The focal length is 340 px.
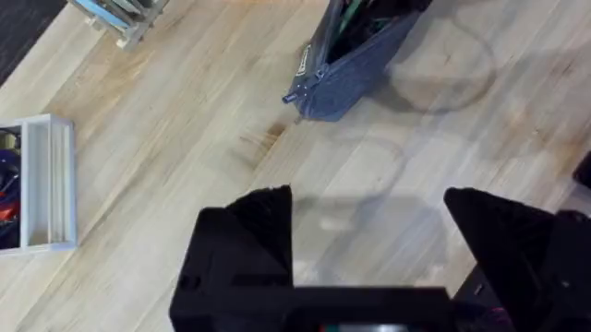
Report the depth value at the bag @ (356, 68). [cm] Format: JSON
{"result_cm": 38.4}
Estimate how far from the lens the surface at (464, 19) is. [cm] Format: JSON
{"result_cm": 44.2}
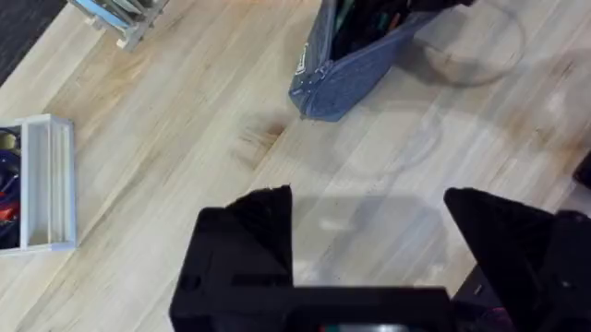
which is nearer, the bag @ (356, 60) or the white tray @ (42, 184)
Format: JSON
{"result": "bag"}
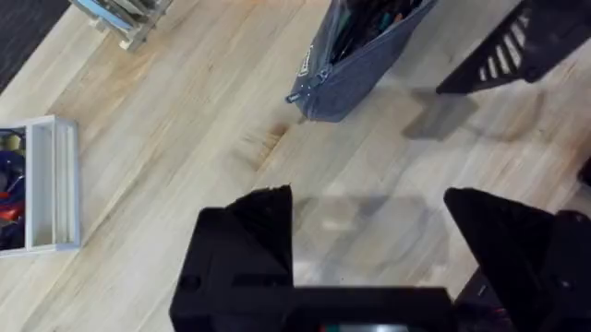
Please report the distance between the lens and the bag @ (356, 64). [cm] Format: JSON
{"result_cm": 36.9}
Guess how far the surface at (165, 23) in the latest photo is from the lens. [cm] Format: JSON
{"result_cm": 50.1}
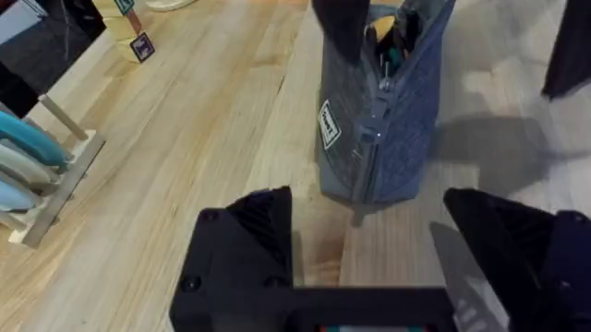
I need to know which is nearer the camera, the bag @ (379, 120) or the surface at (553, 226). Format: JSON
{"result": "surface at (553, 226)"}
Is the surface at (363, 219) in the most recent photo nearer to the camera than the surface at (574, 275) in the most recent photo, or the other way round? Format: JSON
{"result": "surface at (574, 275) in the most recent photo"}
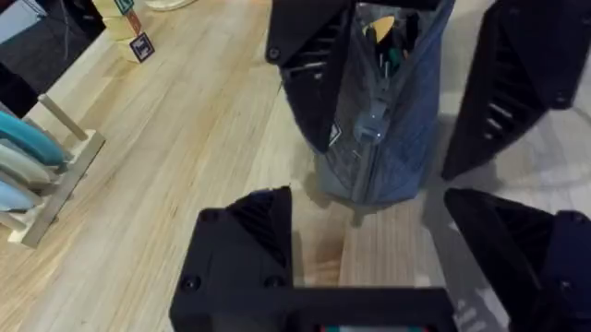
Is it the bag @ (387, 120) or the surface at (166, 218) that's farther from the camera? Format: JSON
{"result": "surface at (166, 218)"}
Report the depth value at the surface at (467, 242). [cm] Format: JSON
{"result_cm": 17.9}
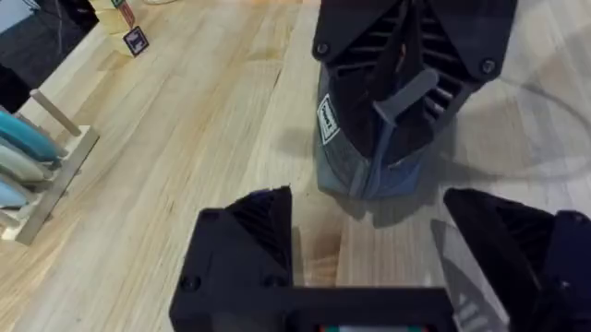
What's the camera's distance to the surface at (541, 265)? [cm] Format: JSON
{"result_cm": 13.7}
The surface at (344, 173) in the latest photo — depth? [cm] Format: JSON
{"result_cm": 23.8}
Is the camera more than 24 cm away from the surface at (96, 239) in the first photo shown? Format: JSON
{"result": true}
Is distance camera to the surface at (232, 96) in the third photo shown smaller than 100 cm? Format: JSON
{"result": true}
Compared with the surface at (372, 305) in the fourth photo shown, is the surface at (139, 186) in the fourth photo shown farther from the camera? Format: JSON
{"result": true}
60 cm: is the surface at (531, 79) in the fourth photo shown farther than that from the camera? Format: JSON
{"result": false}
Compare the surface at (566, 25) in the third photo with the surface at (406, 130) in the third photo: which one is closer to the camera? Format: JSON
{"result": "surface at (566, 25) in the third photo"}
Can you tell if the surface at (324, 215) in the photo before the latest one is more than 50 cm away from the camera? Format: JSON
{"result": false}
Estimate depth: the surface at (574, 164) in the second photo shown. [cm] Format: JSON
{"result_cm": 40.1}
